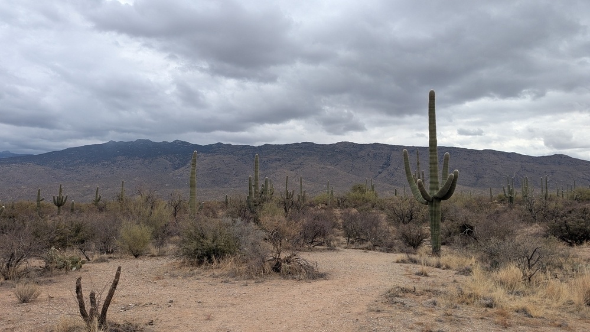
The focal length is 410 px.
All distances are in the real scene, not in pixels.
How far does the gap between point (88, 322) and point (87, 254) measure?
11308 mm

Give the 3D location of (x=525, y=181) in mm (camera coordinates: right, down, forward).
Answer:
(25260, 1716, 45344)

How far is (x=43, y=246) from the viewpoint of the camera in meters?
13.0

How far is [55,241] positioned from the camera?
14.8 m

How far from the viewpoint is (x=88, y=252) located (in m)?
16.7

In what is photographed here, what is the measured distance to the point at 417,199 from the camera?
54.5 ft

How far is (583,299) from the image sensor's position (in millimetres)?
8055

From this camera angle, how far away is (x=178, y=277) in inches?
461

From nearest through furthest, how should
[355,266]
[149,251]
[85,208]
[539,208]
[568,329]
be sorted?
[568,329] < [355,266] < [149,251] < [539,208] < [85,208]

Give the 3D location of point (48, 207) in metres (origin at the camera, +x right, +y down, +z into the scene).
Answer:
(-21.74, 3.67, 36.41)

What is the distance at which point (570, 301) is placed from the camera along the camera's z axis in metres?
8.22

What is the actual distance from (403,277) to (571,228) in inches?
422

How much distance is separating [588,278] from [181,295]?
8.82 meters

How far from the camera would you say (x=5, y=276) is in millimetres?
10859

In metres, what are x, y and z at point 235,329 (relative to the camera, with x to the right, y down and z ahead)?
(-0.98, 2.72, 6.86)

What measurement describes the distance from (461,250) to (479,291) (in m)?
7.67

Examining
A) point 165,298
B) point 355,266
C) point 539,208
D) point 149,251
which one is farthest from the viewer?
point 539,208

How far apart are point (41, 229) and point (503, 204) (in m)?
39.5

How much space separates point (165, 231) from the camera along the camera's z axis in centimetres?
2034

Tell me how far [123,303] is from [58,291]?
2453mm

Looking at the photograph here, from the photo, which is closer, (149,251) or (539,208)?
(149,251)

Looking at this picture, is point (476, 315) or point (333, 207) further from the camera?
point (333, 207)

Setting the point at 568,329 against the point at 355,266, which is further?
the point at 355,266
